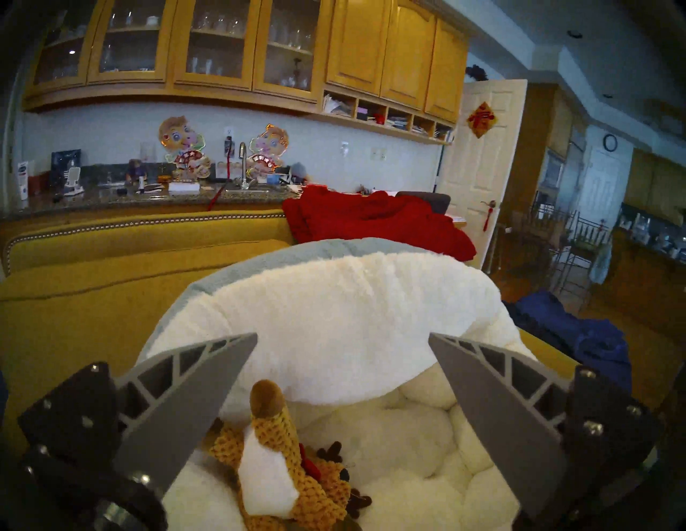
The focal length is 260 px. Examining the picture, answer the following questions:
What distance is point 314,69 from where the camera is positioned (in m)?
1.433

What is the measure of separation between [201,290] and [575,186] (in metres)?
5.301

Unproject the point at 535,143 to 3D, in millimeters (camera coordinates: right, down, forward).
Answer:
(2330, -1497, 2784)

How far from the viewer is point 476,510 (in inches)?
8.92

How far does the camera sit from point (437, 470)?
306mm

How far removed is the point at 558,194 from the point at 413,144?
256.2 centimetres

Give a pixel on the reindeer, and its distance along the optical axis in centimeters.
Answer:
(283,479), 18.4 centimeters

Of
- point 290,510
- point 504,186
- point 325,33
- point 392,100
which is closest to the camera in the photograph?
point 290,510

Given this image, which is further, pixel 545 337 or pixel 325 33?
pixel 545 337

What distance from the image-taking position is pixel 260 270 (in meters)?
0.225

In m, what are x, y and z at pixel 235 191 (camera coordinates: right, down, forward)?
(-0.549, -0.384, 1.293)

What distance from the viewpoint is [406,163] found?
244.8 cm

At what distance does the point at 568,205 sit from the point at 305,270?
16.759 ft

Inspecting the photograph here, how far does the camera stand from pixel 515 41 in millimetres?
2050

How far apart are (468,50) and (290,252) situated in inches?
108.95

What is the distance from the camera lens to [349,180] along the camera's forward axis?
219.8cm

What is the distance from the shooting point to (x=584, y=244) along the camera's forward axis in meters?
2.417

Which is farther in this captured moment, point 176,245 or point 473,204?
point 473,204
